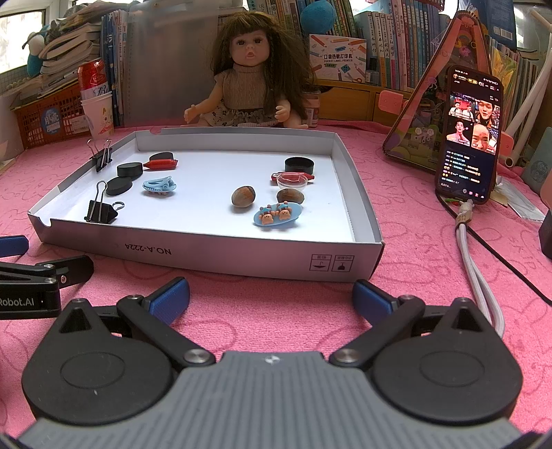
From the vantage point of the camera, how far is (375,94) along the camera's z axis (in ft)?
1.475

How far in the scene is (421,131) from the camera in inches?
11.91

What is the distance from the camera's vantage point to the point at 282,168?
0.300 m

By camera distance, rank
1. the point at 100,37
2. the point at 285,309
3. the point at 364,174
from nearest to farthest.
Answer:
the point at 285,309
the point at 364,174
the point at 100,37

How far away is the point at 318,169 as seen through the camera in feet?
0.986

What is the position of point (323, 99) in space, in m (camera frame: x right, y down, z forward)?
(0.099, -0.239, 0.466)

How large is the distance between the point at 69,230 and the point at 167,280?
9.7 cm

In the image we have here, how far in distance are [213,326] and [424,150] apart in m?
0.344

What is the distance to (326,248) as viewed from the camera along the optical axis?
0.145 metres

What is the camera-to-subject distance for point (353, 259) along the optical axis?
14.9 cm

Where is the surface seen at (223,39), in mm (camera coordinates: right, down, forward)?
(-85, -302, 348)

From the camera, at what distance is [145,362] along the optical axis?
0.162 ft

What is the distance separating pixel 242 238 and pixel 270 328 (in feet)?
0.178

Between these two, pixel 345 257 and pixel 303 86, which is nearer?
pixel 345 257

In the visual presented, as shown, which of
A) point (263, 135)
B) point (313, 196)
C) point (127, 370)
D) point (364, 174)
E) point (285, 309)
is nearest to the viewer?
point (127, 370)

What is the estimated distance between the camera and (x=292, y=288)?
6.32 inches

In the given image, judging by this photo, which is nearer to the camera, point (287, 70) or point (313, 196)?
point (313, 196)

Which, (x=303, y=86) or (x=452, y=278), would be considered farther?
(x=303, y=86)

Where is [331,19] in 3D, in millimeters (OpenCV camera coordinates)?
(114, -399, 388)

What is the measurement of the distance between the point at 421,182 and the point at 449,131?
78 millimetres

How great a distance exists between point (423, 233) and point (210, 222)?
0.192 metres

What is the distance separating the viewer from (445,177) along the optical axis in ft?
0.852

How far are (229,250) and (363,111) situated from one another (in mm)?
451
